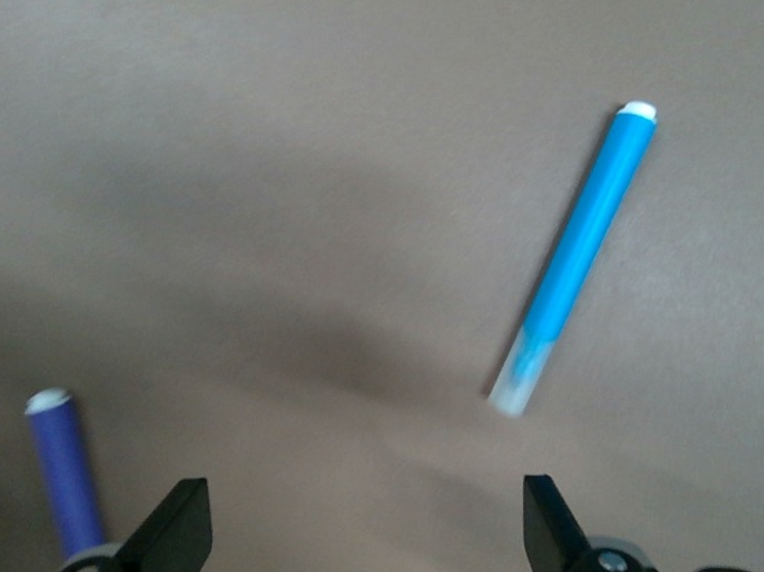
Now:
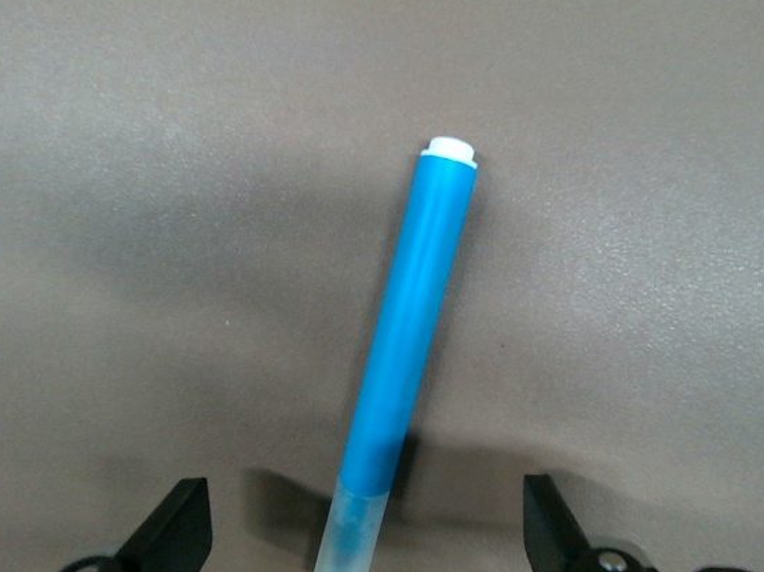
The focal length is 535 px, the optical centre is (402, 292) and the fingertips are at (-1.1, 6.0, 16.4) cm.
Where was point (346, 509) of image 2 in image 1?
[527, 348]
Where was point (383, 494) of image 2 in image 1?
[552, 342]
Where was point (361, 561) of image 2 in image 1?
[528, 386]
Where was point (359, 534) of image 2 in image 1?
[530, 367]
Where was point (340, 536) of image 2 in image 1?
[520, 366]
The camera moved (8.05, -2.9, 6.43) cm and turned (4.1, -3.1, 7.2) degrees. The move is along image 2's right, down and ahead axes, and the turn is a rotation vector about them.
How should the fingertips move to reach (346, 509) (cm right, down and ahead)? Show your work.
Match in image 1: (527, 348)
Lens distortion: small
Without the rotation = (527, 348) rotated by (-4.1, 3.1, -7.2) degrees = (568, 370)
Disparity in x = 568 - 346 = 222 px
Pixels from centre = 568 - 402 = 166 px
Depth = (focal length * move right - pixels from centre * move ahead) / disparity = (535 * 8.05 - 166 * 6.43) / 222 = (4306.75 - 1067.38) / 222 = 3239.37 / 222 = 14.6 cm
Right of the camera = (x - centre x) * depth / focal length = (346 - 402) * 14.6 / 535 = -1.5 cm
Down from the camera = (y - centre y) * depth / focal length = (509 - 292) * 14.6 / 535 = 5.9 cm
From the fingertips = (right, down, depth) - fingertips = (-1.5, 5.9, 14.6) - (-1.1, 6.0, 16.4) = (-0.4, -0.1, -1.8) cm
Is that point where the fingertips would close? yes
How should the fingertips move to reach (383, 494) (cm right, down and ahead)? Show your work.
Match in image 1: (552, 342)
Lens distortion: small
Without the rotation = (552, 342) rotated by (-4.1, 3.1, -7.2) degrees = (593, 360)
Disparity in x = 593 - 383 = 210 px
Pixels from centre = 593 - 402 = 191 px
Depth = (focal length * move right - pixels from centre * move ahead) / disparity = (535 * 8.05 - 191 * 6.43) / 210 = (4306.75 - 1228.13) / 210 = 3078.62 / 210 = 14.7 cm
Right of the camera = (x - centre x) * depth / focal length = (383 - 402) * 14.7 / 535 = -0.5 cm
Down from the camera = (y - centre y) * depth / focal length = (494 - 292) * 14.7 / 535 = 5.6 cm
From the fingertips = (right, down, depth) - fingertips = (-0.5, 5.6, 14.7) - (-1.1, 6.0, 16.4) = (0.6, -0.4, -1.7) cm
Is that point where the fingertips would close? yes
